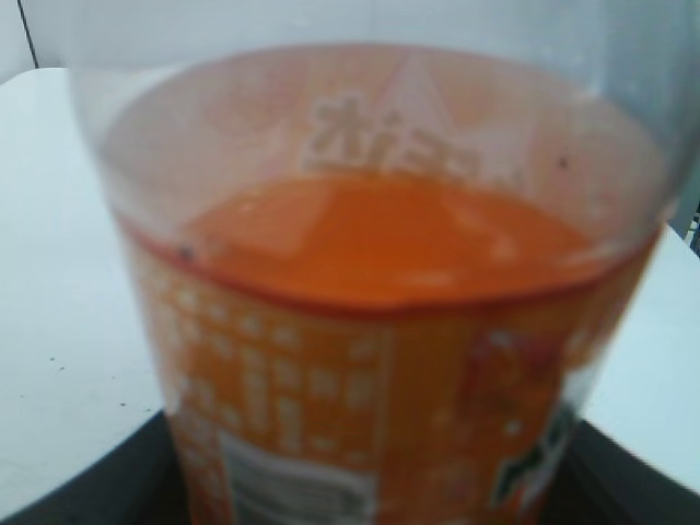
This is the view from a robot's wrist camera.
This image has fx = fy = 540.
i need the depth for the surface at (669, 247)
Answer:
approximately 33.3 cm
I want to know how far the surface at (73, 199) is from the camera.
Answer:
approximately 36.0 cm
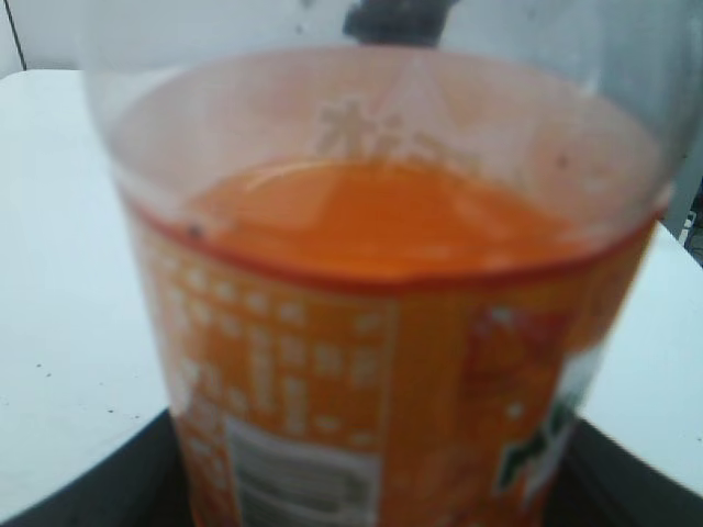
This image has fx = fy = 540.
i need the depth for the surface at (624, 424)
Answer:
approximately 22.8 cm
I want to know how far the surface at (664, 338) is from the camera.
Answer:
approximately 27.1 cm
